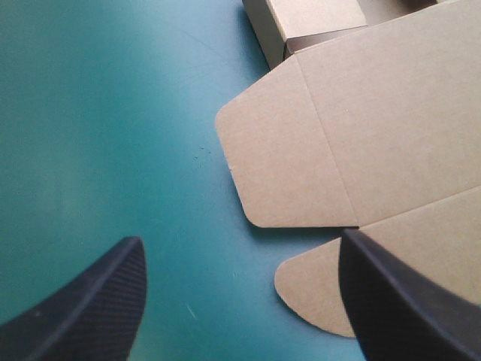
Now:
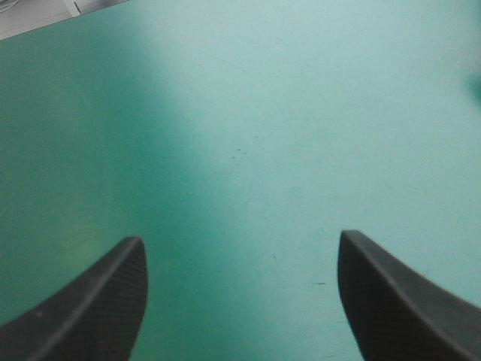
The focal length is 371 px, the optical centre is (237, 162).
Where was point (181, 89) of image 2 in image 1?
[139, 69]
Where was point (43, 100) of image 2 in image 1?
out of view
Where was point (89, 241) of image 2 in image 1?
[41, 251]
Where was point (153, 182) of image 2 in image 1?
[109, 183]
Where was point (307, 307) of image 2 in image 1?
[266, 327]
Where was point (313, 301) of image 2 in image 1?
[271, 321]
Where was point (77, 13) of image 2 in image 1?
out of view
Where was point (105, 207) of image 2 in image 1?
[57, 211]
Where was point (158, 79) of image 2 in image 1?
[113, 54]
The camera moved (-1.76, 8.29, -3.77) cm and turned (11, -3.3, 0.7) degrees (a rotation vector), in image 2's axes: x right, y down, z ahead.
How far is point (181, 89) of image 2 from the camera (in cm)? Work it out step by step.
Match in image 1: (139, 69)
Lens distortion: small
Corrected for the turn = (139, 69) rotated by (-11, 3.3, -0.7) degrees = (163, 144)
Shift in y = 144 - 89 = 55 px
Pixels from centre = 144 - 162 = -18 px
Depth = (focal length * move down - pixels from centre * move ahead) / shift = (371 * 8.29 - (-18) * (-3.77)) / 55 = (3075.59 - 67.86) / 55 = 3007.73 / 55 = 54.7 cm
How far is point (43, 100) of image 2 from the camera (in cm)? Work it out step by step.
Match in image 1: out of view, so can't triangulate
Estimated depth: about 57.7 cm
